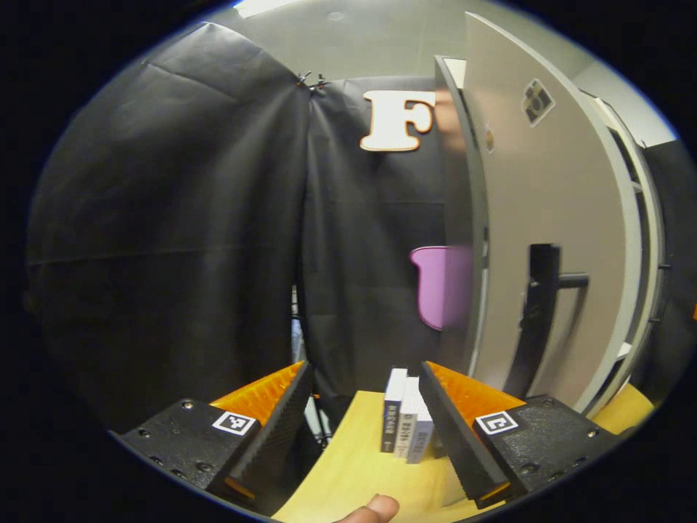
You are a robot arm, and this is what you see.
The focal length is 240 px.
what's the gap in depth from the point at x=271, y=384 to the point at x=321, y=419
Use centimetres. Round it. 60
Now determine: the point at x=194, y=303 or the point at x=357, y=250, which is farther from the camera? point at x=357, y=250
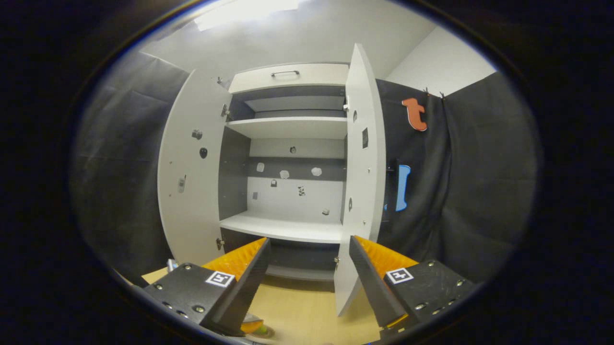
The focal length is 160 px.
Now determine: the point at x=253, y=163 or the point at x=176, y=193, which is farther from the camera? point at x=253, y=163
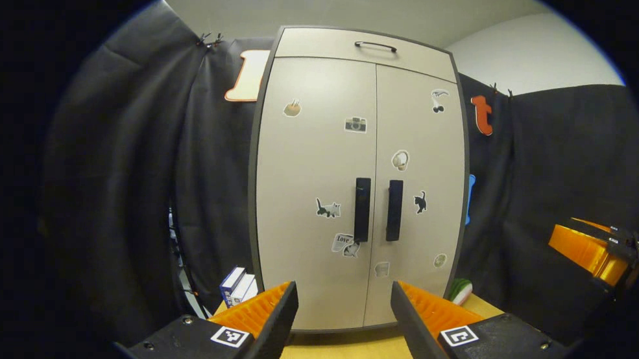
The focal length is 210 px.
Now determine: the point at x=512, y=130 or the point at x=303, y=138, which is farther from the camera? point at x=512, y=130
